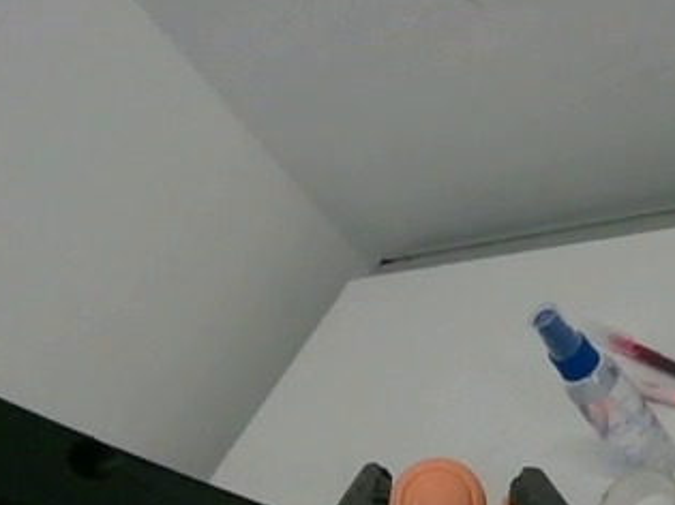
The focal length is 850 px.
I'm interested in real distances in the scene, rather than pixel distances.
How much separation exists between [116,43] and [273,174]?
0.688 feet

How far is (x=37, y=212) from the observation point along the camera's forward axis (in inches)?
33.88

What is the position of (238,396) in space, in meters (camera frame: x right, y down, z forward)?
(-0.108, 0.161, 0.951)

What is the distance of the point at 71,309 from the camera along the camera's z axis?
34.03 inches

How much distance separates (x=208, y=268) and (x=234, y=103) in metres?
0.186

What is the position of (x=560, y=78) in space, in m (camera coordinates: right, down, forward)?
(0.181, -0.142, 0.686)

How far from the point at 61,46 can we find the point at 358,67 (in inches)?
11.70

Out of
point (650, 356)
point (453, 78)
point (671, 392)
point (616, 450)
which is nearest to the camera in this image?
point (616, 450)

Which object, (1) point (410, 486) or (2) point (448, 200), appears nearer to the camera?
(1) point (410, 486)

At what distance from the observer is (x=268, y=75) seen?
913 millimetres

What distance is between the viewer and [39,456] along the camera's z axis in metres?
0.161

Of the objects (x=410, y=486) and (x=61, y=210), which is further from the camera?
(x=61, y=210)

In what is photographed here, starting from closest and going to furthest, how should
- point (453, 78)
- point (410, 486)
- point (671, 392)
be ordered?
point (410, 486) → point (671, 392) → point (453, 78)

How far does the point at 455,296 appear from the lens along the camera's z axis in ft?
2.490

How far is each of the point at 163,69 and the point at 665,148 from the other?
1.768 feet

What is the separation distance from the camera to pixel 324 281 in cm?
103.7

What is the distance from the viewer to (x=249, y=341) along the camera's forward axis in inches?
38.16

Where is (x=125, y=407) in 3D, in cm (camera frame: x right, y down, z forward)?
(-21.3, 15.9, 88.0)

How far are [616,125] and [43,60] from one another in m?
0.549

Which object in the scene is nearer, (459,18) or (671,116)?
(671,116)

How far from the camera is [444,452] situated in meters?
0.600

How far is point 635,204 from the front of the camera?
73.0 cm

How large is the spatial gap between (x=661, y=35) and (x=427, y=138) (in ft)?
0.903
